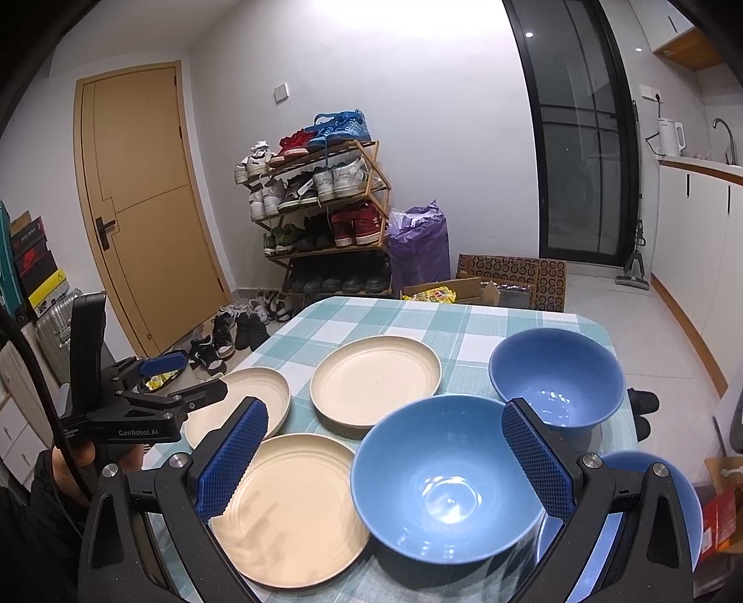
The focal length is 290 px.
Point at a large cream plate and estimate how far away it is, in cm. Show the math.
Pixel: (370, 377)
Edge pixels: (316, 407), (429, 348)
Apparent size = sqrt((429 - 316)^2 + (407 - 348)^2) = 127 px
Real size: about 19.8 cm
Distance = focal length * real size / apparent size = 290 * 19.8 / 127 = 45.2 cm
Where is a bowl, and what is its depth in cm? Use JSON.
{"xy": [439, 486], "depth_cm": 26.1}
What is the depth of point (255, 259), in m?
1.887
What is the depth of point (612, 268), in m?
1.439
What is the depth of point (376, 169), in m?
1.067
